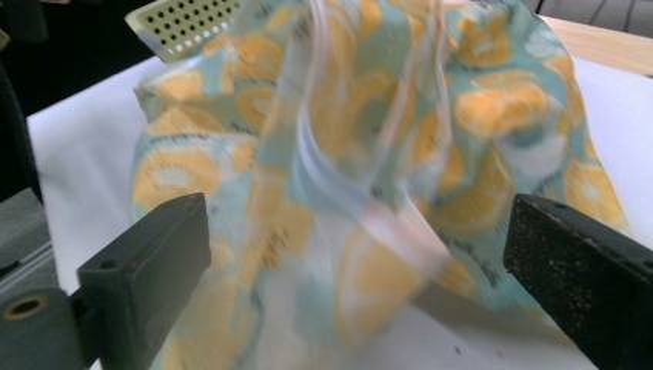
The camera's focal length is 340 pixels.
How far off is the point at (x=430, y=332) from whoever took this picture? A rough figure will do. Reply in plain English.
From where the picture was taken, the point at (x=430, y=332) is about 0.19 m away.
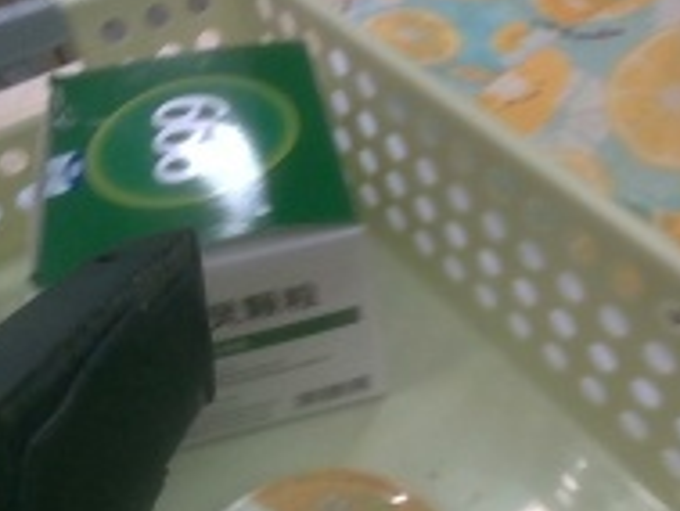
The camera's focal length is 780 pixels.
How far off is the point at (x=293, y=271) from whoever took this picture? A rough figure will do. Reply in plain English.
From where the picture was taken, the point at (x=293, y=271) is about 0.20 m away.
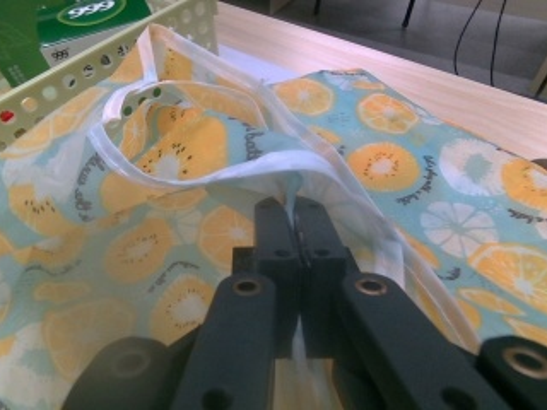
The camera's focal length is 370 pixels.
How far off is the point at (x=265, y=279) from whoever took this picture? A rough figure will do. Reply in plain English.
From where the picture was taken, the point at (x=265, y=279) is about 0.07 m away.
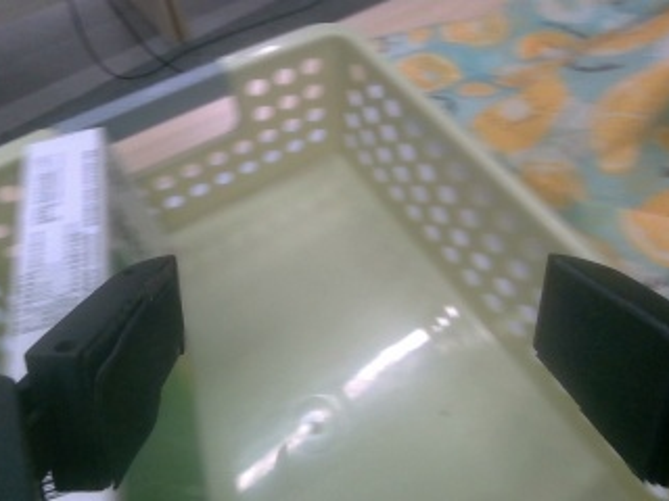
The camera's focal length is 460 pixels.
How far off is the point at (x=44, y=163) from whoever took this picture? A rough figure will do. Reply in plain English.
From where the picture was taken, the point at (x=44, y=163) is about 0.16 m away.
